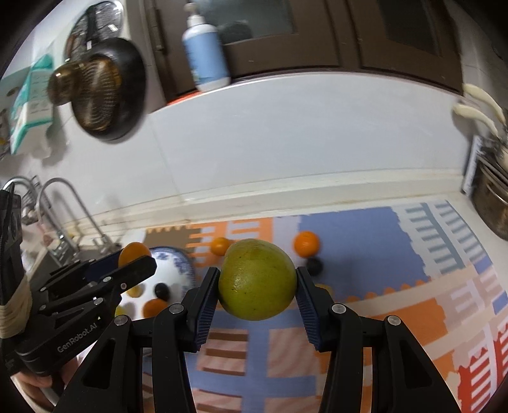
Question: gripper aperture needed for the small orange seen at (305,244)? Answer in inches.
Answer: 1.5

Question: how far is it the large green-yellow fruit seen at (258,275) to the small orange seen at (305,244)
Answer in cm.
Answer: 18.7

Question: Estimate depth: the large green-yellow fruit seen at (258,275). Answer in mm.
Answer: 92

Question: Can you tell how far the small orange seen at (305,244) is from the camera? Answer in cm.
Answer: 26.6

